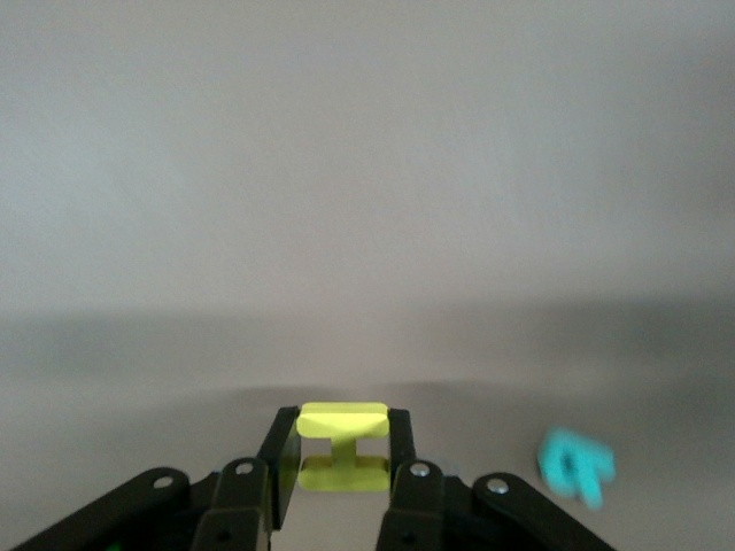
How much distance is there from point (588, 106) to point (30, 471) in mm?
332

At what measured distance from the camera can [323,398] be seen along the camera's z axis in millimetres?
224

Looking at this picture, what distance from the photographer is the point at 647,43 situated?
8.56 inches

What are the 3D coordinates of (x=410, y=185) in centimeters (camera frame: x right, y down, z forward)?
(1.9, -4.6, 21.8)

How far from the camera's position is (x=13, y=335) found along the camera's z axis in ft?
0.708

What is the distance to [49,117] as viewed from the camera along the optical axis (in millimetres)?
209

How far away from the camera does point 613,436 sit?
0.762 ft

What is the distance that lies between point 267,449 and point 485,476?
0.203 ft

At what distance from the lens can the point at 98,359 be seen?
0.218m

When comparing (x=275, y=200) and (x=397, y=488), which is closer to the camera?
(x=397, y=488)

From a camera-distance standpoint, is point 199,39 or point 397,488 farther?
point 199,39

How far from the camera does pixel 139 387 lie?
0.220 meters

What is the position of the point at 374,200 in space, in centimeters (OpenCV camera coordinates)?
(0.2, -3.9, 21.8)

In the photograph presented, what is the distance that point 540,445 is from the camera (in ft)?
0.758

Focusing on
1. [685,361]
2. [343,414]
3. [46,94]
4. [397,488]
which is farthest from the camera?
[685,361]

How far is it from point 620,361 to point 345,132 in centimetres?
18.2

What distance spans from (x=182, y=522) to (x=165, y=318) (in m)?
0.132

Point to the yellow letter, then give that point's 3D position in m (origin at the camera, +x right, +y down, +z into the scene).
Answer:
(343, 448), at (-0.009, 0.057, 0.151)
